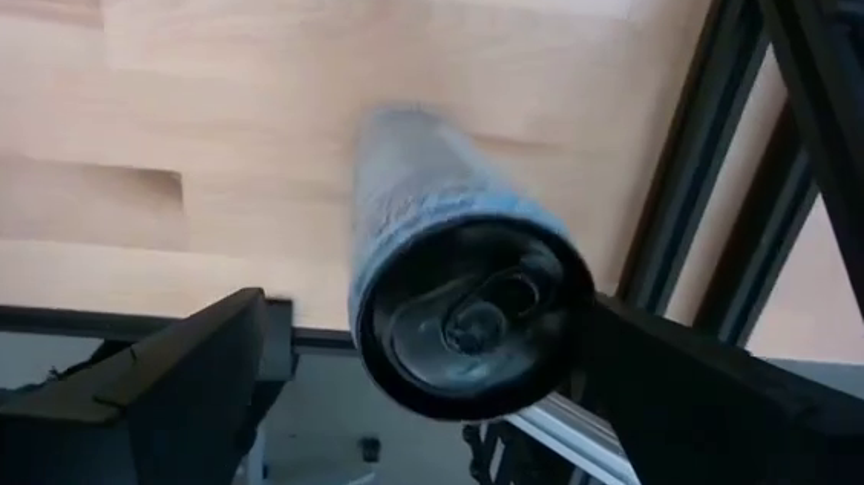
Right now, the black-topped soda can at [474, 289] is 0.5 inches from the gripper tips.
